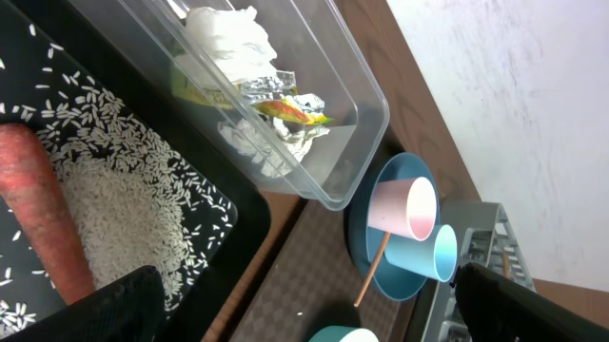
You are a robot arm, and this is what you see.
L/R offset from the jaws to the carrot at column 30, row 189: Left 6.2 inches
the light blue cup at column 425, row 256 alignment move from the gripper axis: Right 6.0 inches; down 7.9 inches
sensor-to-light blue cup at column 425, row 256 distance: 15.6 inches
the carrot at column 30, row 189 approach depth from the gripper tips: 3.2 inches
